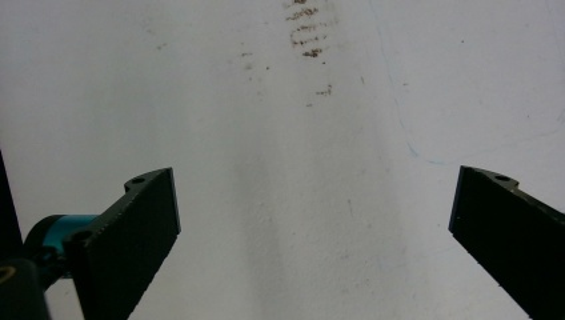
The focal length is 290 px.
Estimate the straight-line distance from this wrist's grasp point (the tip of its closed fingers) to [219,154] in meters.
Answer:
0.127

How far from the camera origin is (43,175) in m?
0.207

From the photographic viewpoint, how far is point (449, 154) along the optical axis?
25.2 cm

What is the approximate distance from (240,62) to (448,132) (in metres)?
0.188

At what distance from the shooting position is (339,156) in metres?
0.238

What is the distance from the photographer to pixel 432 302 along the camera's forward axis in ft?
0.799

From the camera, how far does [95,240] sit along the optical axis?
0.198 feet

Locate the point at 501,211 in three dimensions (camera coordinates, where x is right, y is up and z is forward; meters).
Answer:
(0.059, -0.014, 0.077)

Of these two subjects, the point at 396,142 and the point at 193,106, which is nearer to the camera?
the point at 193,106

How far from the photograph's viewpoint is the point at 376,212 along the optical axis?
24.0cm

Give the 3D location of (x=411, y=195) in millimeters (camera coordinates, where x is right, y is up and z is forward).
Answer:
(109, -30, 245)

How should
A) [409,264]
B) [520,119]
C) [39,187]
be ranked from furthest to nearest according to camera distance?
1. [520,119]
2. [409,264]
3. [39,187]

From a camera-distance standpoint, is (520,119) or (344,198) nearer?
(344,198)

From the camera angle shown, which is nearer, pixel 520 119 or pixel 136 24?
pixel 136 24

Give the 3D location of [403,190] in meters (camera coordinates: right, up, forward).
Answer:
(0.102, -0.026, 0.244)

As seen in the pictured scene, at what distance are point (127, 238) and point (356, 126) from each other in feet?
0.665

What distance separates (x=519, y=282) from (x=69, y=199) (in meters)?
0.253

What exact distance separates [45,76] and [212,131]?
4.96 inches

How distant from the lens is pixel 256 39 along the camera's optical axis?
232 millimetres

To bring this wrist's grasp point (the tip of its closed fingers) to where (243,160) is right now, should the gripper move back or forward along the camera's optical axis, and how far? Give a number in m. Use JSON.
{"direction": "forward", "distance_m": 0.115}

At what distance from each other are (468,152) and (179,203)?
9.79 inches

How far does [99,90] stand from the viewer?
0.705 feet

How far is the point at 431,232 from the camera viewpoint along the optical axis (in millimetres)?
246

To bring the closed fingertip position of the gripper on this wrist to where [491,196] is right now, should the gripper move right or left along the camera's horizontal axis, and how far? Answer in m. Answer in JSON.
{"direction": "right", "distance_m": 0.050}

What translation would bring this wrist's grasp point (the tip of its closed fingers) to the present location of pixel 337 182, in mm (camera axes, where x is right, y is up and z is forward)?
(37, -12, 124)

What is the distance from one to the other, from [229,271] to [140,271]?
0.156 meters

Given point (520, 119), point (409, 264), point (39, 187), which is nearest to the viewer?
point (39, 187)
